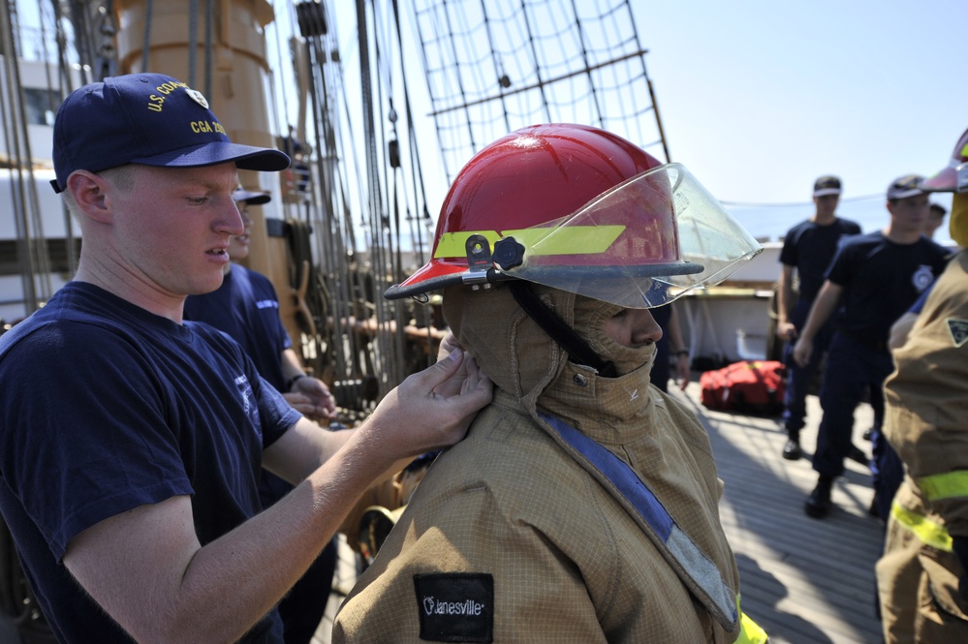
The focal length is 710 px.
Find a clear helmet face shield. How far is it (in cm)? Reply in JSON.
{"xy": [626, 242], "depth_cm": 79.4}
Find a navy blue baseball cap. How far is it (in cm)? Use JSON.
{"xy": [145, 130], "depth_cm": 83.0}
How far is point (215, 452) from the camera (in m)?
0.848
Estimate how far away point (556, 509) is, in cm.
72.4
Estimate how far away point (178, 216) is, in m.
0.853
